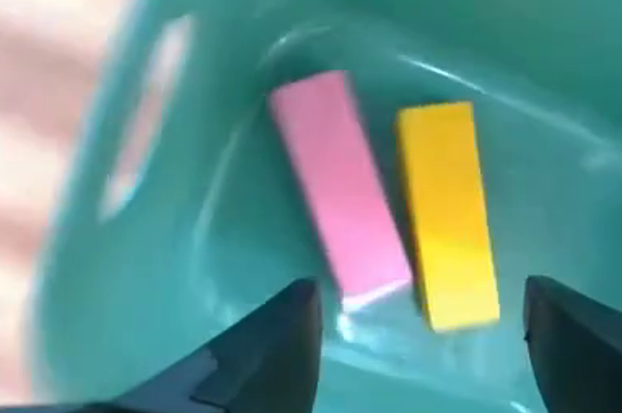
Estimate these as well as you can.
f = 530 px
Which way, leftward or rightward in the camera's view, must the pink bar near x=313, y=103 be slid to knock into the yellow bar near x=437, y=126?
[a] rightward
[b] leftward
[a]
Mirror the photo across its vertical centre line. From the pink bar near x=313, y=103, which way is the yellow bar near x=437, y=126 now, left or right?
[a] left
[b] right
[a]
